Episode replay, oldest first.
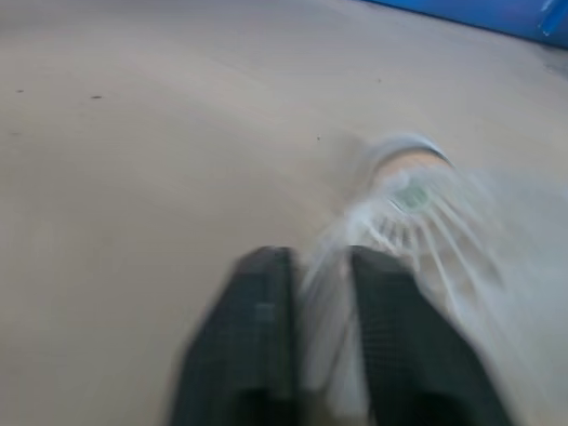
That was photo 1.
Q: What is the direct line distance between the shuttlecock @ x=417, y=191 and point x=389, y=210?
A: 1.1 cm
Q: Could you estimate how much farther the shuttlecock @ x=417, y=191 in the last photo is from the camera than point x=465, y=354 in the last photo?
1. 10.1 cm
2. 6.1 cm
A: 2
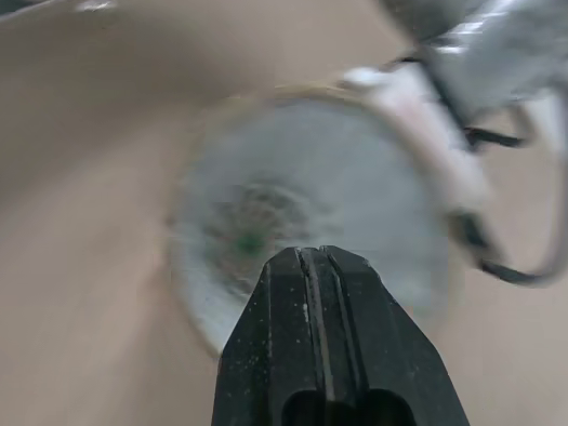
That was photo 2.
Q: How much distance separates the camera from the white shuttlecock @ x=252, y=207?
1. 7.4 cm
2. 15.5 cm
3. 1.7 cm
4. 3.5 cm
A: 2
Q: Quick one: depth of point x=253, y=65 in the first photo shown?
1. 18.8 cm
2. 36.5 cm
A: 1
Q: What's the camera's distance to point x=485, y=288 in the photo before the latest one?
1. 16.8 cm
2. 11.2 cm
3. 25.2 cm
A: 2
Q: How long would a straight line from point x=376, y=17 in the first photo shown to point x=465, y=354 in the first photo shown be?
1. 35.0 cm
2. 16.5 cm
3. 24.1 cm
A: 3
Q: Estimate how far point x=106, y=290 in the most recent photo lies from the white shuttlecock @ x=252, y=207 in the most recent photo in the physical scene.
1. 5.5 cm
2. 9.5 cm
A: 2
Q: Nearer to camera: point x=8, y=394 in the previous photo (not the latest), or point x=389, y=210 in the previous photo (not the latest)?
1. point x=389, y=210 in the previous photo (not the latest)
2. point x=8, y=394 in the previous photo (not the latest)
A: 2
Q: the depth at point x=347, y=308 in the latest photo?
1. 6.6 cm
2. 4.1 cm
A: 1
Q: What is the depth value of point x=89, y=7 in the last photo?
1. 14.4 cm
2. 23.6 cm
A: 2
